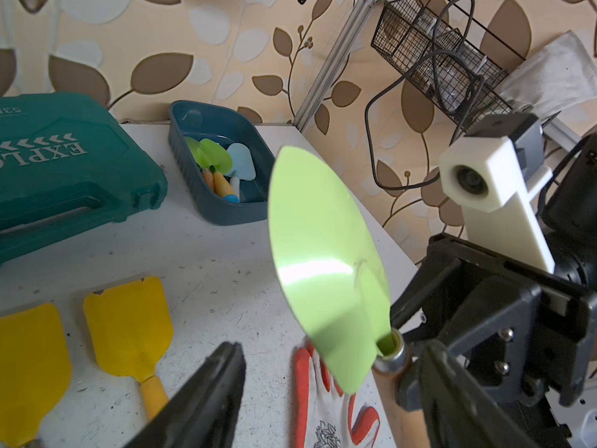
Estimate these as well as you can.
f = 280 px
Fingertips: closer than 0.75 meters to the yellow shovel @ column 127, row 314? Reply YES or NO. YES.
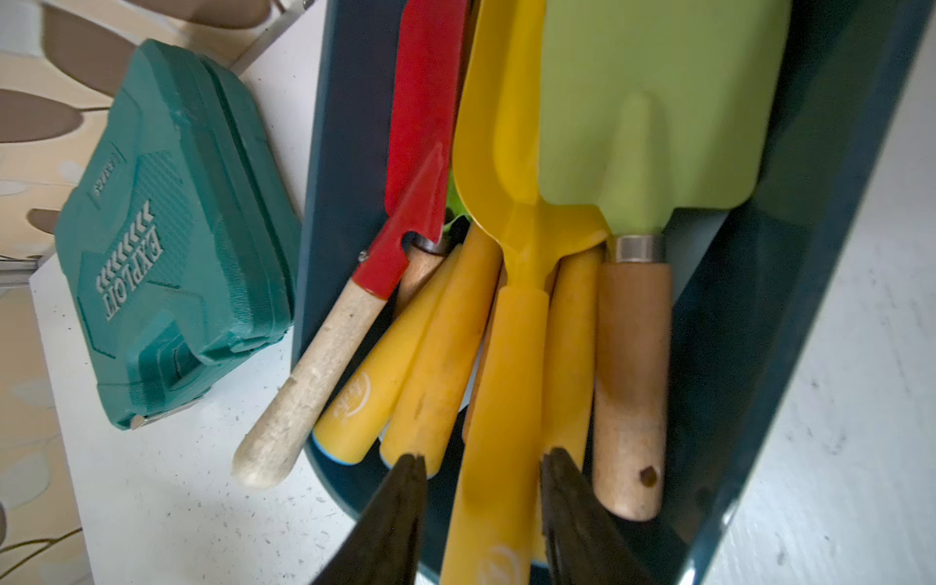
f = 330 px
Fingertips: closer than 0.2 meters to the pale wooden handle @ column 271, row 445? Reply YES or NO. YES.
